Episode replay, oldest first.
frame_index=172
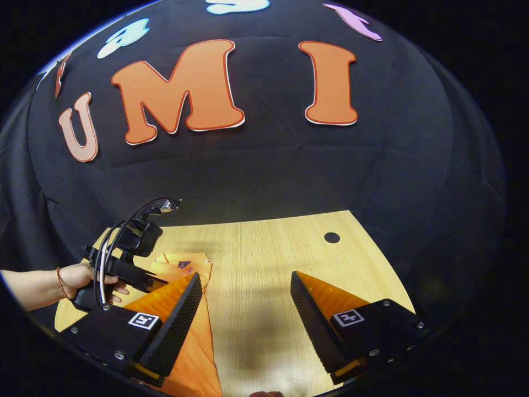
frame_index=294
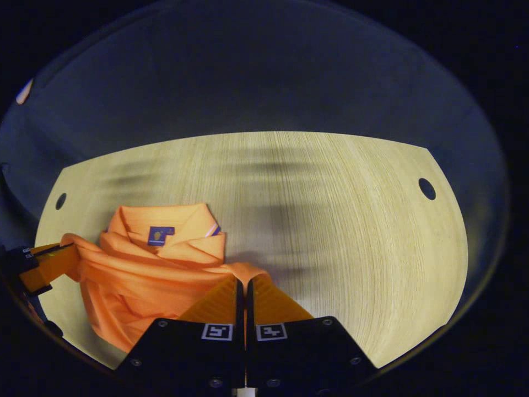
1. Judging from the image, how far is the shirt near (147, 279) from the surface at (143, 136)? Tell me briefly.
I'd say 30.0 cm.
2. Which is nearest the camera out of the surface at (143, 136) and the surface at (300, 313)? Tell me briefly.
Going with the surface at (300, 313).
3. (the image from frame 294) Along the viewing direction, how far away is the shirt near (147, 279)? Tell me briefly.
Maybe 14.6 cm.
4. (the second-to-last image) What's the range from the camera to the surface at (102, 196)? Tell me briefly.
Around 49.7 cm.
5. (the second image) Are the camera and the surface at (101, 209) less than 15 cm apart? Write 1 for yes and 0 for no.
0
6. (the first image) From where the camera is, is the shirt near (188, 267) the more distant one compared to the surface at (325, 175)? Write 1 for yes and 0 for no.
0
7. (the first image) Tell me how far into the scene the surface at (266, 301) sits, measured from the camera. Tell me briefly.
Maybe 33.7 cm.
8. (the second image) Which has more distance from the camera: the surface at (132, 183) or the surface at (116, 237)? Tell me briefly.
The surface at (132, 183).
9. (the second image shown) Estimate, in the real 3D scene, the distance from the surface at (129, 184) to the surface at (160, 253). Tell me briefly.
Just about 16.6 cm.
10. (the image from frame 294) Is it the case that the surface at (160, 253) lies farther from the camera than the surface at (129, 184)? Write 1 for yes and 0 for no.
0
